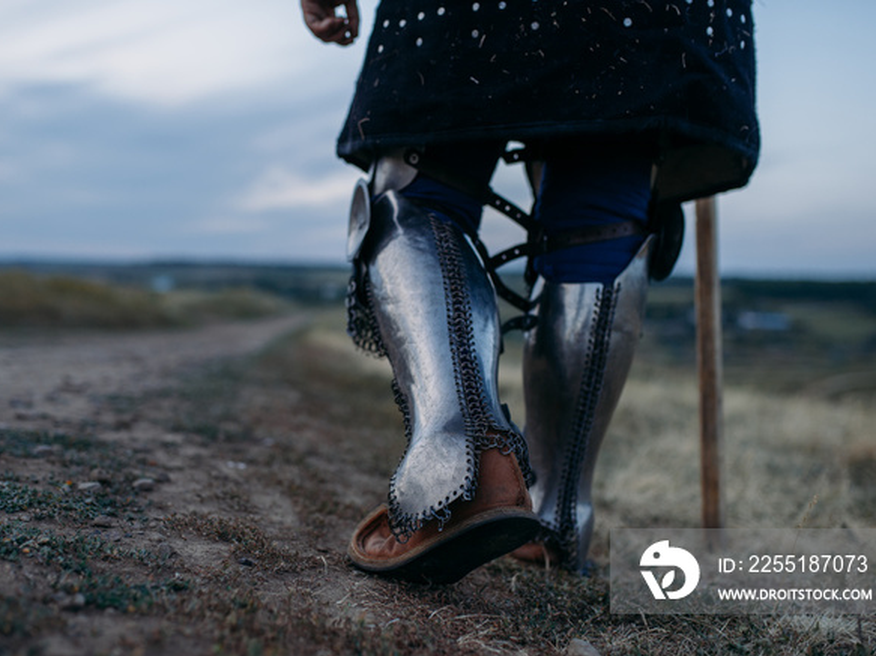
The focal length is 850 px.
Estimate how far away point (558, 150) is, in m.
1.244
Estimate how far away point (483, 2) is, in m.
1.103
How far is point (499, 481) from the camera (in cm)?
98.0
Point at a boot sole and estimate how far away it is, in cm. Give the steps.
Position in the image: (459, 548)
Edge pixels: (355, 566), (540, 523)
Apparent span = sqrt((540 - 355)^2 + (566 - 523)^2) = 190 px
Actual span ≈ 22.0 cm
Depth = focal length * actual span / apparent span = 850 * 22.0 / 190 = 98.4 cm
